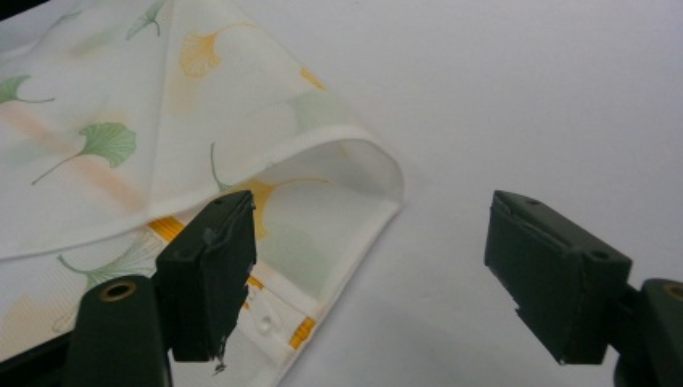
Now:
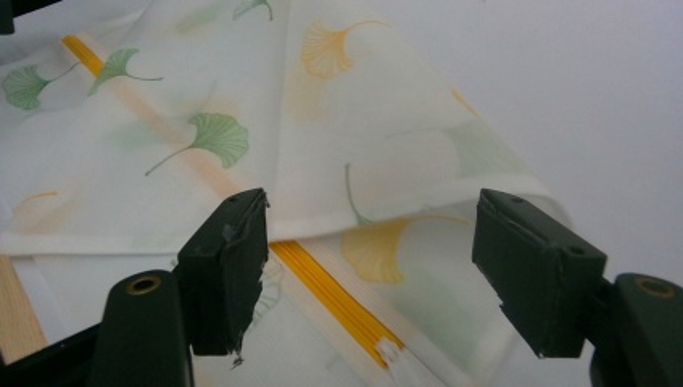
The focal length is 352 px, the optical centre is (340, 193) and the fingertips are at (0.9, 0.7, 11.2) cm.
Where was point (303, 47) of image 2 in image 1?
[181, 53]
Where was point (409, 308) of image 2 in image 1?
[271, 256]
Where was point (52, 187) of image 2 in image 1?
out of view
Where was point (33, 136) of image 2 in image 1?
out of view
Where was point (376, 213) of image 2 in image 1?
[233, 179]
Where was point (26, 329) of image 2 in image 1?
out of view
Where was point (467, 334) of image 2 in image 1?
[321, 269]
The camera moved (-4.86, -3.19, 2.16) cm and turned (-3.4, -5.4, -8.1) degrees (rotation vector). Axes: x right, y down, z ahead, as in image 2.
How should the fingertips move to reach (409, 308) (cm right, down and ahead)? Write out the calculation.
Match in image 1: (271, 256)
Lens distortion: small
With the camera's turn undone = (271, 256) rotated by (3.4, 5.4, 8.1) degrees = (299, 226)
Parallax in x = 299 - 409 = -110 px
Pixels from centre = 299 - 340 = -41 px
Depth = (focal length × move right - pixels from centre × move ahead) / parallax = (352 × (-4.86) - (-41) × 2.16) / (-110) = (-1710.72 - (-88.56)) / (-110) = -1622.16 / (-110) = 14.7 cm
Right of the camera = (x - centre x) × depth / focal length = (409 - 340) × 14.7 / 352 = 2.9 cm
Down from the camera = (y - centre y) × depth / focal length = (308 - 193) × 14.7 / 352 = 4.8 cm
Offset = (right, down, depth) - fingertips = (2.9, 4.8, 14.7) - (0.9, 0.7, 11.2) = (2.0, 4.1, 3.5) cm
Between the fingers? no
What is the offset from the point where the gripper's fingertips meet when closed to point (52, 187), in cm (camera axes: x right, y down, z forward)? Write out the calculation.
Match in image 1: out of view, so can't triangulate
Depth ≈ 20.9 cm
Right of the camera ≈ -17.4 cm
Down from the camera ≈ -0.3 cm
Offset = (right, down, depth) - fingertips = (-17.4, -0.3, 20.9) - (0.9, 0.7, 11.2) = (-18.3, -1.0, 9.7) cm
Between the fingers? no
